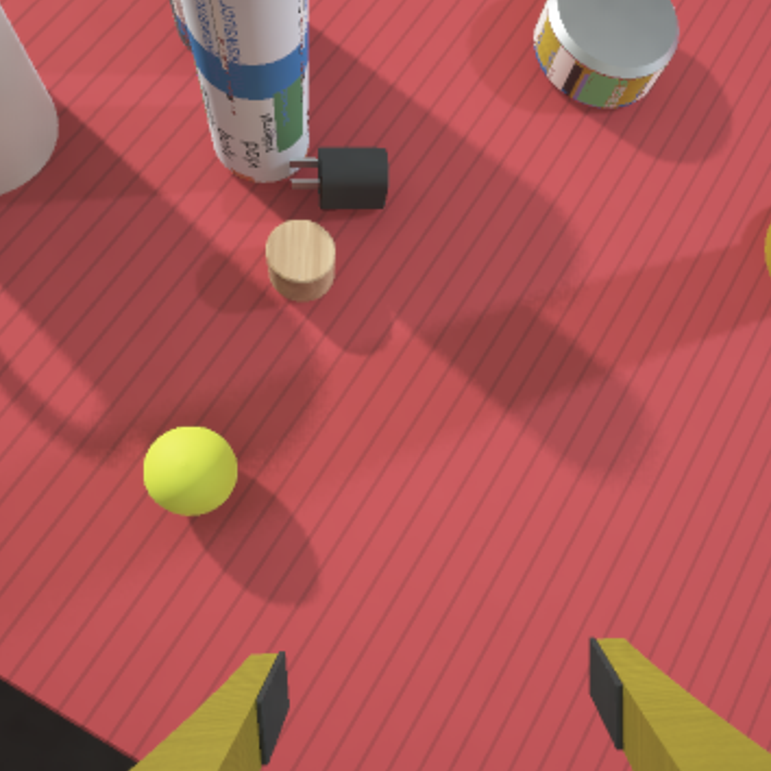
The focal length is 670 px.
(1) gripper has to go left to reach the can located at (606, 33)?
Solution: Nope
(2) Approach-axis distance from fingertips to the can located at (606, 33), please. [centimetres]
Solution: ~29.7 centimetres
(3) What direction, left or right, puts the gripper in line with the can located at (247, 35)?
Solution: Left
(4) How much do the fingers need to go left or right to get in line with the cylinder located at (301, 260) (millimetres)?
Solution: Left 66 millimetres
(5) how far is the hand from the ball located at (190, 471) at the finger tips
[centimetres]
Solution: ~19.9 centimetres
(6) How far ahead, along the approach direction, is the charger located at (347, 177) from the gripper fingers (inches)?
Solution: ~9.4 inches
